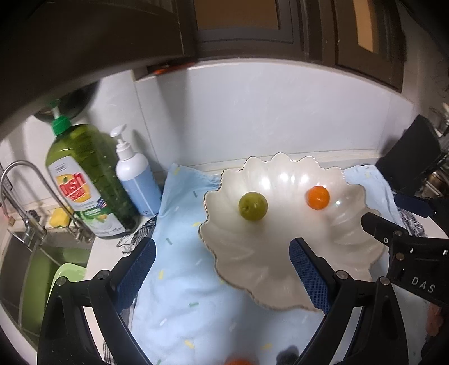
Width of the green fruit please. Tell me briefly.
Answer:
Somewhere near 1.9 in.
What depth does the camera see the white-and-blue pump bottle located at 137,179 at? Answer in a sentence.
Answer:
I'd say 10.0 in.
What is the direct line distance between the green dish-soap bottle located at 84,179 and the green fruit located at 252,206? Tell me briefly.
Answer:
Estimated: 10.3 in.
